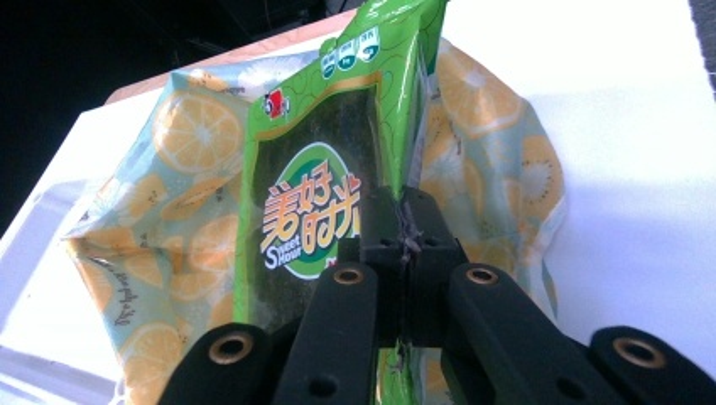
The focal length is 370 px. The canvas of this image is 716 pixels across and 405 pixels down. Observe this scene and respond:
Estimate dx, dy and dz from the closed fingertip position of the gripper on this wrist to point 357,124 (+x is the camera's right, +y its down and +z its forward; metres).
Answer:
(-0.009, -0.034, 0.016)

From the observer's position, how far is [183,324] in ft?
0.727

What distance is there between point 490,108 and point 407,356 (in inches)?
4.50

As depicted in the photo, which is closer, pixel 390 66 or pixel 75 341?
pixel 390 66

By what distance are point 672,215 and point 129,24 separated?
165.1 cm

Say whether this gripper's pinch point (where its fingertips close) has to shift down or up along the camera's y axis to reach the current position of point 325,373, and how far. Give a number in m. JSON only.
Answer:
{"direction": "down", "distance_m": 0.017}

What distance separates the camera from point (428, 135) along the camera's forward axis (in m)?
0.206

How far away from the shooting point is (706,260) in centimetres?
16.3

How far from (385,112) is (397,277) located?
0.054 m

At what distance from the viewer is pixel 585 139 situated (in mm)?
213

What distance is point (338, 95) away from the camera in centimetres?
14.1

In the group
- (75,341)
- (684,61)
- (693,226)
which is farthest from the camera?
(75,341)

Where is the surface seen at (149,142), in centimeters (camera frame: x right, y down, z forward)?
(-11.1, -3.2, 19.5)

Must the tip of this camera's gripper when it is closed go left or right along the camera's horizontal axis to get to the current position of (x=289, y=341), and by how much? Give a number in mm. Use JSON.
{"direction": "left", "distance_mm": 21}

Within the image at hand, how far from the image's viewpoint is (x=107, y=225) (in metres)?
0.193

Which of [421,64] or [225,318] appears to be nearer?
[421,64]

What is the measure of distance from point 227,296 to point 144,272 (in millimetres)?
54

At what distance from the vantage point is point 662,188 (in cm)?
18.3

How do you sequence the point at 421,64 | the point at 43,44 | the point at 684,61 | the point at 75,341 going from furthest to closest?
the point at 43,44
the point at 75,341
the point at 684,61
the point at 421,64

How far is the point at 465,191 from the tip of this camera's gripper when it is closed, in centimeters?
7.3

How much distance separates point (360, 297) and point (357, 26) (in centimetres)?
10.7

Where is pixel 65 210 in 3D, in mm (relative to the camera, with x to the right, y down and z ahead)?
(-378, 10, 470)

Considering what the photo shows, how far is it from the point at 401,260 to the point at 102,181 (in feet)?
1.459

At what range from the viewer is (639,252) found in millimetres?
176

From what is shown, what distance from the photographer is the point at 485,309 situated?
0.061 m

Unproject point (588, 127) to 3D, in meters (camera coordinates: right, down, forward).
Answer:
(0.136, -0.044, 0.215)

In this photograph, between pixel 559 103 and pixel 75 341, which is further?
pixel 75 341
